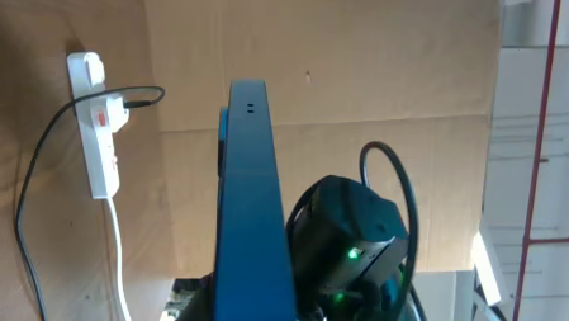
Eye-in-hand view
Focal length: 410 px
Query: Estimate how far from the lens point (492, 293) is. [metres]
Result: Around 3.074 m.
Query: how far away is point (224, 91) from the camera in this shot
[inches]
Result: Around 37.4 in.
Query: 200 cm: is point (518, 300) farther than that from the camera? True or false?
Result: True.
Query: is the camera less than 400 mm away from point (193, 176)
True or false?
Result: False.
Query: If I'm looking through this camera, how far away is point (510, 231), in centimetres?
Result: Around 339.5 cm.
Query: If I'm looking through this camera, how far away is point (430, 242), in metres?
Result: Around 1.072 m.
